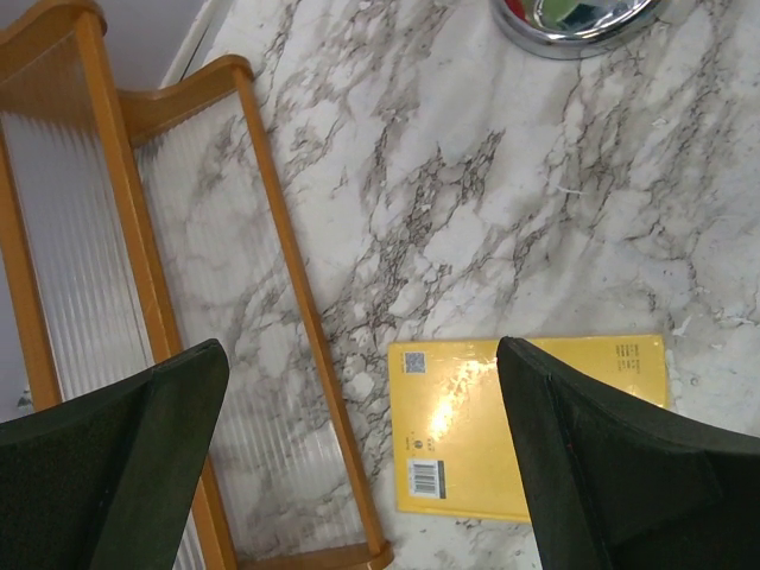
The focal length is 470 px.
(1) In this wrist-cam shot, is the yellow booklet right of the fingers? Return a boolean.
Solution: true
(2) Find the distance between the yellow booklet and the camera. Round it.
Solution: 39 cm
